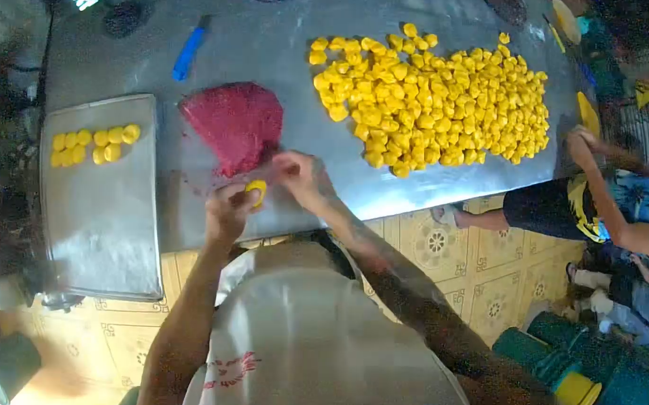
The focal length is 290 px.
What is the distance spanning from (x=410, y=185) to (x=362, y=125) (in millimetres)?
175

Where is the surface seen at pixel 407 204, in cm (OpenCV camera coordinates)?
(19.9, 0.4, 67.6)

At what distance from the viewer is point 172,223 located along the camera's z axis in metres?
0.55

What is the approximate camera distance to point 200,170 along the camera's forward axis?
53.9 centimetres

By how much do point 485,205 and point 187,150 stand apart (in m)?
1.65

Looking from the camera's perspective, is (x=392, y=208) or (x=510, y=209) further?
(x=510, y=209)

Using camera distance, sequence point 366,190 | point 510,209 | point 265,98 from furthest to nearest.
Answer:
1. point 510,209
2. point 366,190
3. point 265,98

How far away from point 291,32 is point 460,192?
562mm

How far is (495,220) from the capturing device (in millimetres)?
1612

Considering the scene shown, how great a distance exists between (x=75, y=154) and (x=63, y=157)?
35mm

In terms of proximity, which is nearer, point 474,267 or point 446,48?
point 446,48

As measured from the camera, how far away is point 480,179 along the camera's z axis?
0.70m

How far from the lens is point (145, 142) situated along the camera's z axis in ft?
1.65

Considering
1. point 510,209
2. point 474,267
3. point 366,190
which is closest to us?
point 366,190

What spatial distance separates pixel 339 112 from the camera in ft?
1.98

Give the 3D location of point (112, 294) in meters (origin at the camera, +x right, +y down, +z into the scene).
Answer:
(-0.491, 0.224, 0.528)

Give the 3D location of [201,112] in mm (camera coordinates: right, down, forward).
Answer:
(-246, -188, 537)

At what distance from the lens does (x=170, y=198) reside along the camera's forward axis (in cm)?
54.4

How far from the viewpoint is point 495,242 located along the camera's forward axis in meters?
1.59

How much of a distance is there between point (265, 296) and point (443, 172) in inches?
19.79

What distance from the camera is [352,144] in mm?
617

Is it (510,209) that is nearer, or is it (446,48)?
(446,48)

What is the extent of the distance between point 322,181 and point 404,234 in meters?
1.11
